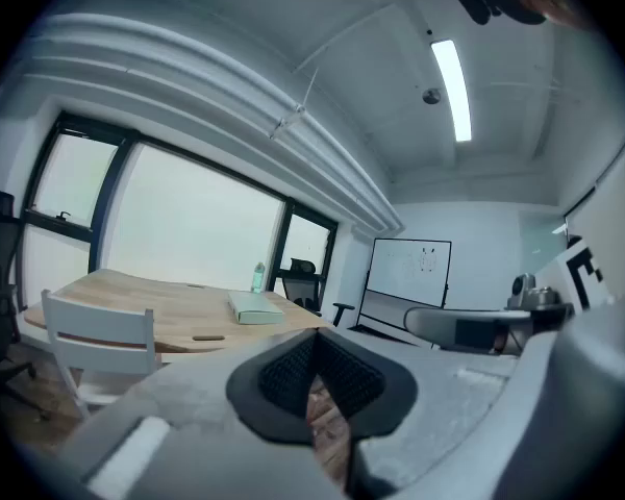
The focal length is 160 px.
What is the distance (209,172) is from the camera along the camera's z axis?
3.951 feet

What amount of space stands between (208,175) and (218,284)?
103.5 cm

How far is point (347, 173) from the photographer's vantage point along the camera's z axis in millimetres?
1466

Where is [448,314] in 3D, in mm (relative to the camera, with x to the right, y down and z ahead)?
(105, 50, 95)

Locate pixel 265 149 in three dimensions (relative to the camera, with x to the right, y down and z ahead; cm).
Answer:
(-42.1, -89.5, 121.6)

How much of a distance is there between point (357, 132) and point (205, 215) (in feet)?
7.640

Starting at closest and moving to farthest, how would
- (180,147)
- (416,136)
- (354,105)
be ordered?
1. (180,147)
2. (354,105)
3. (416,136)

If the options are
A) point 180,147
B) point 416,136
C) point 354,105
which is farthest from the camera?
point 416,136

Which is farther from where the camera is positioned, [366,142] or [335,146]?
[366,142]

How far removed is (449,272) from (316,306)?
6.580 feet

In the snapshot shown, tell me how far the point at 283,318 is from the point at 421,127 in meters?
2.818

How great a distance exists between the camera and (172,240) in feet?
3.465

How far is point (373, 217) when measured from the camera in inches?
93.38

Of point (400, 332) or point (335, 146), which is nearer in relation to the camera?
point (335, 146)

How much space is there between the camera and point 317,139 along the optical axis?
1011mm

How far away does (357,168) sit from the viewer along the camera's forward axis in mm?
1292

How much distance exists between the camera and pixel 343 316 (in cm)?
222.5

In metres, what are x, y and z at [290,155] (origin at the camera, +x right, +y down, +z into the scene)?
(-0.208, -0.880, 1.319)

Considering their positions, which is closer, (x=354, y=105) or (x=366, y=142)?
(x=354, y=105)

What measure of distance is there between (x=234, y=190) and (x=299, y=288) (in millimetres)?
1185

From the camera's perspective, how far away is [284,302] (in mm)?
1177

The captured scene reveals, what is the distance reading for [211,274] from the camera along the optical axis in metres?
1.307

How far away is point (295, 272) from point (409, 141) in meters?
2.601
